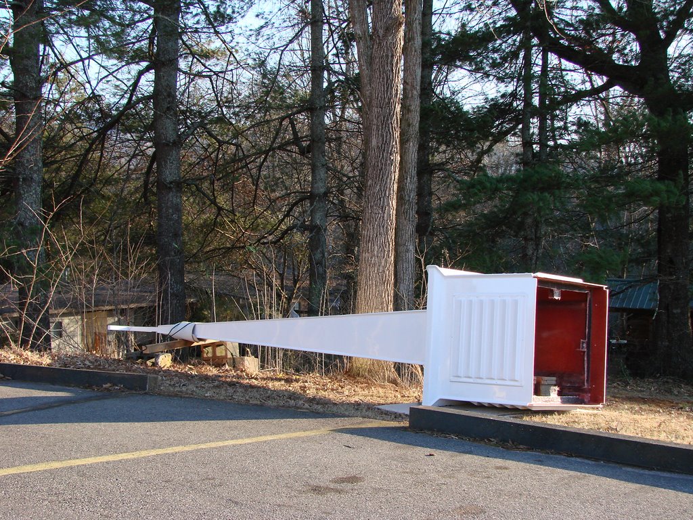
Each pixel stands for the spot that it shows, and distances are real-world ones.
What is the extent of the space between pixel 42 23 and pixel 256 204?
24.6 ft

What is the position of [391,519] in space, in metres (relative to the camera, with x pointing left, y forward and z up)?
(-0.25, 3.65, -1.42)

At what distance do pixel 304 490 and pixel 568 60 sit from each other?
1485cm

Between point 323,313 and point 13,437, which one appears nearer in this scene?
point 13,437

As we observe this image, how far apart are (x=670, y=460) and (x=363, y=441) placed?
233 cm

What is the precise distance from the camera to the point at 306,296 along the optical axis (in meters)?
22.8

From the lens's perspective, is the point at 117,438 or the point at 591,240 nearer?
the point at 117,438

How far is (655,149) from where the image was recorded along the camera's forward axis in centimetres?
1276

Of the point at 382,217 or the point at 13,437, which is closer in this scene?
the point at 13,437

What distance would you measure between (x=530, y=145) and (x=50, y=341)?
1186cm

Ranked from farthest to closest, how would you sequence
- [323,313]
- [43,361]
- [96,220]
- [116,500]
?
[96,220]
[323,313]
[43,361]
[116,500]

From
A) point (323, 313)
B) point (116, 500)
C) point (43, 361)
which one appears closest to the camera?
point (116, 500)

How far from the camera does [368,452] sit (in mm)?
5188

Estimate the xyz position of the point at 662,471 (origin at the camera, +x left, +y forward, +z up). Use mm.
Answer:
(-2279, 4816, -1523)

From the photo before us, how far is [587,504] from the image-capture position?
4016 mm

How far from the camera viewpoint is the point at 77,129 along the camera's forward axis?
1666 centimetres

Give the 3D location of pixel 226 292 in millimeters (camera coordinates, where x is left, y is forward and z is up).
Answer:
(3974, 22125, -1064)

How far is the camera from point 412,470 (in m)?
4.68

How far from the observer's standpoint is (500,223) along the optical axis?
15.5 meters

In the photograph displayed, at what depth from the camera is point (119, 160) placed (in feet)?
60.9

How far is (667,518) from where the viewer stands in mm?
3781

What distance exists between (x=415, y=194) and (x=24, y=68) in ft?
28.5

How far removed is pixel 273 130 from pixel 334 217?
3.54m
